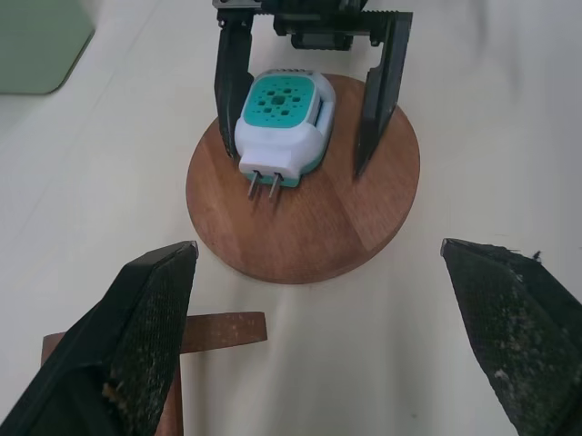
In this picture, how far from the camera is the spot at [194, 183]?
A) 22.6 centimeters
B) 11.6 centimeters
A

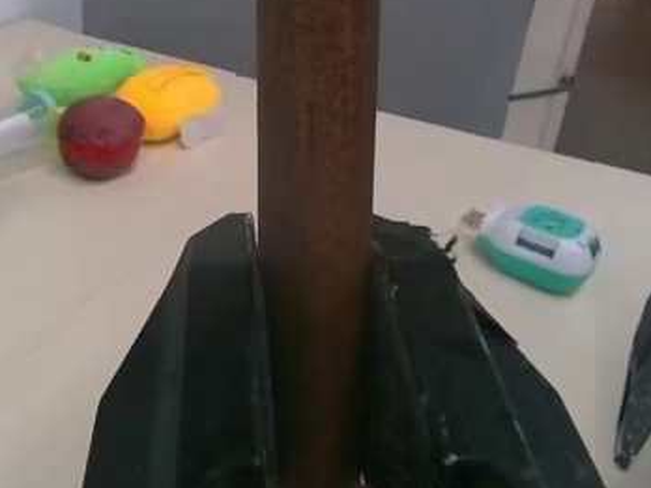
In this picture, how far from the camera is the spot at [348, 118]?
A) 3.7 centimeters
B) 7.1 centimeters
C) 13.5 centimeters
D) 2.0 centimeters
B

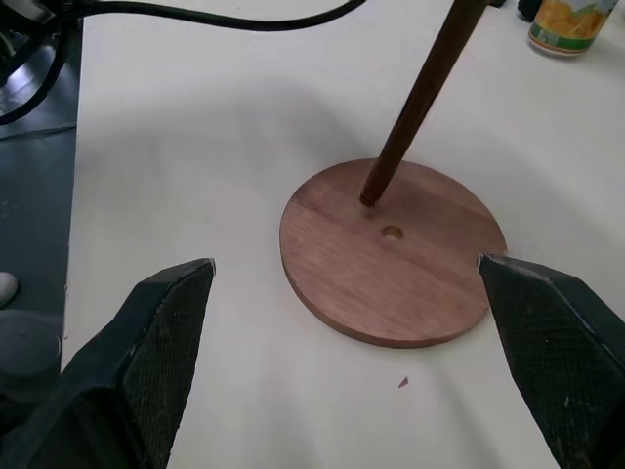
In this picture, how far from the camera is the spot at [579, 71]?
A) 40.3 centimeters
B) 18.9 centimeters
A

